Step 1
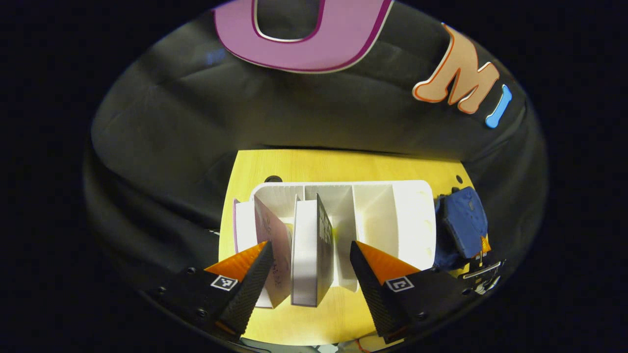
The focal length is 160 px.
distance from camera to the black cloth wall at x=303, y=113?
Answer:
31.5 cm
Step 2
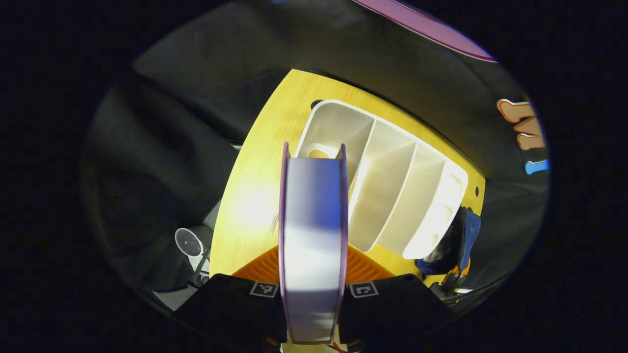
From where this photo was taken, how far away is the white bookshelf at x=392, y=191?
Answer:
25.5 cm
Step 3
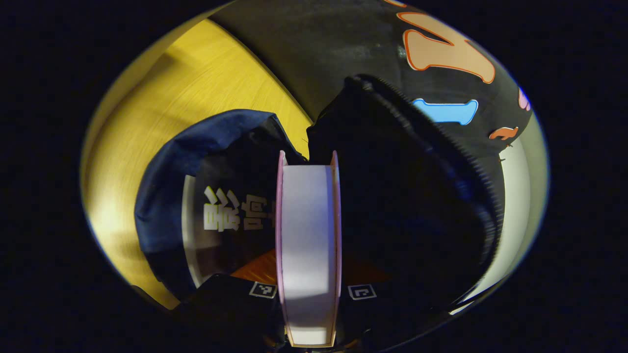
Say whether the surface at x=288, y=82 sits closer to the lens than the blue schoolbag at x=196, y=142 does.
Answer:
nope
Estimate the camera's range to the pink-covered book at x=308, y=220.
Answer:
8.0 cm
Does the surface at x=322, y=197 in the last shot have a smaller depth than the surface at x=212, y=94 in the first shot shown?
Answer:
yep
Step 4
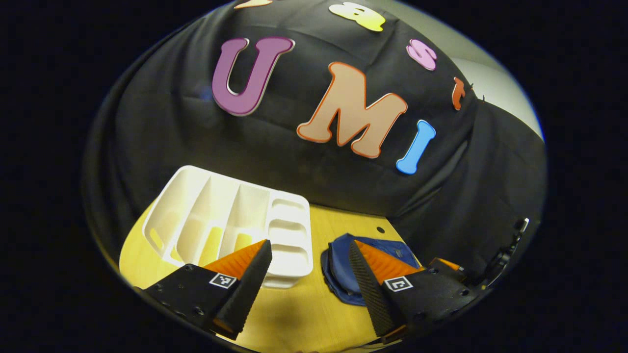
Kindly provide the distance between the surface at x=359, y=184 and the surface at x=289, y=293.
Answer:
52.1 cm
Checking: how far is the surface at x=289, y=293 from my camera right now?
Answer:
28.8 cm
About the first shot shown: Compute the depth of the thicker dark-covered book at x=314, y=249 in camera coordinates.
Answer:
16.3 cm
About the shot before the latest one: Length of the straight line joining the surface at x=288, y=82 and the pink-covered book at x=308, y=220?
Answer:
33.8 cm
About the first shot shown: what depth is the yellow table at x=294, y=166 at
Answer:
50.3 cm
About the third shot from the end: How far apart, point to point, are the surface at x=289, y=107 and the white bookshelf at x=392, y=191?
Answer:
33.6 cm
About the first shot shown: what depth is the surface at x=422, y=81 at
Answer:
18.8 cm
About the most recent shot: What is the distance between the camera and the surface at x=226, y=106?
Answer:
40.6 cm
